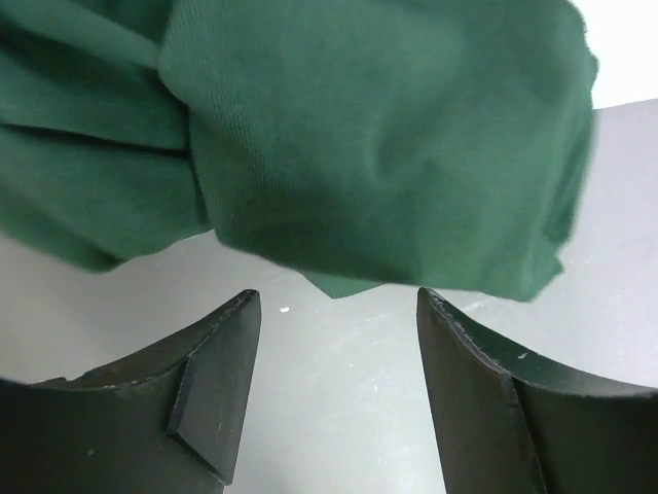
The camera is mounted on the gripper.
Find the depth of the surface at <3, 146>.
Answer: About 4.5 inches
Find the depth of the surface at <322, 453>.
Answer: About 9.8 inches
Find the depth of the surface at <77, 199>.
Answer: About 4.8 inches
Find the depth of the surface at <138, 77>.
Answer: About 4.7 inches
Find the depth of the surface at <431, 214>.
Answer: About 5.7 inches
